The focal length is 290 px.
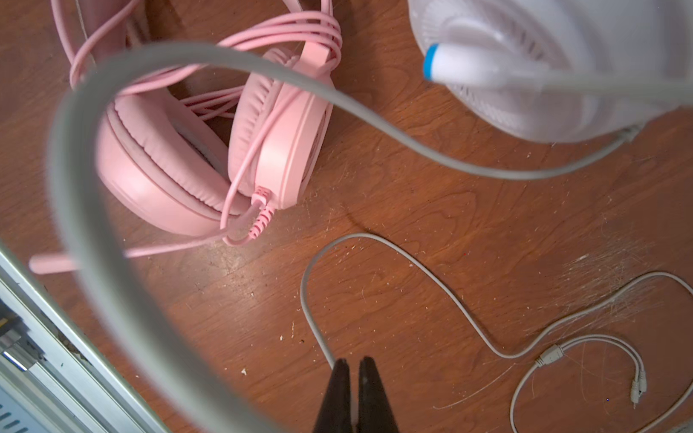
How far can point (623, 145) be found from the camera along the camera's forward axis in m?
0.298

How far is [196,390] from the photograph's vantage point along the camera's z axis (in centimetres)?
4.2

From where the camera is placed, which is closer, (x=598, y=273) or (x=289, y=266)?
(x=289, y=266)

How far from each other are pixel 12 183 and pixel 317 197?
25.5 cm

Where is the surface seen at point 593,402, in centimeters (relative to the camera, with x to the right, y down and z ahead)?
(34.5, 24.2, 39.7)

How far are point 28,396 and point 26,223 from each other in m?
0.173

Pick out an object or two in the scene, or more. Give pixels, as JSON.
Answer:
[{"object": "pink headphones", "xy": [209, 138]}, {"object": "white earcup", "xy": [537, 27]}, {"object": "white cable", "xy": [451, 294]}]

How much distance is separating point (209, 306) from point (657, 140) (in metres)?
0.503

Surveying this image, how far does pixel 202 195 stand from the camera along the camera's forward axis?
0.176 meters

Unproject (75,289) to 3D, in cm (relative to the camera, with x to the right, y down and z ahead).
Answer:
(-25.5, 6.4, 27.9)

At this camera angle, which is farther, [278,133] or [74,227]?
[278,133]

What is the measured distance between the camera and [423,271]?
0.991 ft

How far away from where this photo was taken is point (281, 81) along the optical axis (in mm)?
161

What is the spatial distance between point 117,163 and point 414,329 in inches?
12.00

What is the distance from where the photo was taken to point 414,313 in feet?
1.068

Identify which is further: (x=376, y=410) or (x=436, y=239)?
(x=436, y=239)

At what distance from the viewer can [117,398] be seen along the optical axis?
0.315 meters

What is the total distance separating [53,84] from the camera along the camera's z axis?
23.1cm
